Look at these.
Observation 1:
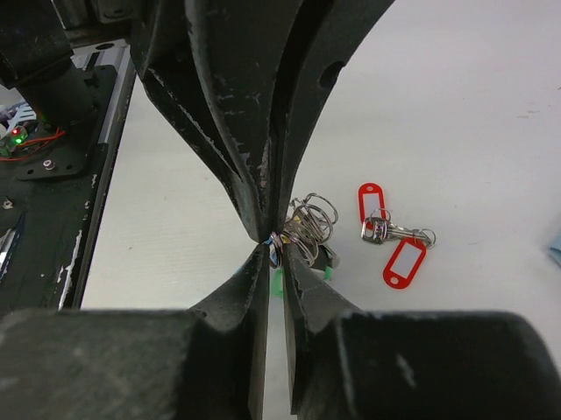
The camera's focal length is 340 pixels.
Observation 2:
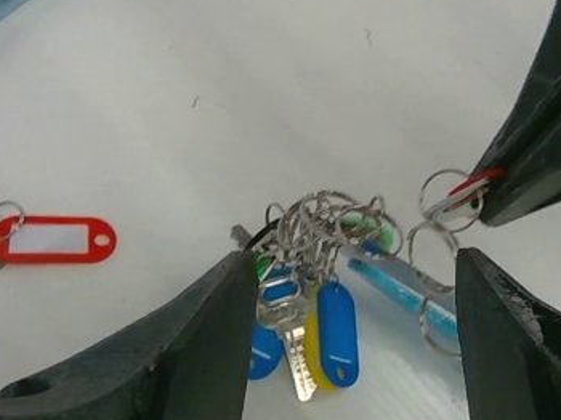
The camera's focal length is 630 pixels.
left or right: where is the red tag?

left

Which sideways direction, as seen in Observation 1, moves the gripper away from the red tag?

left

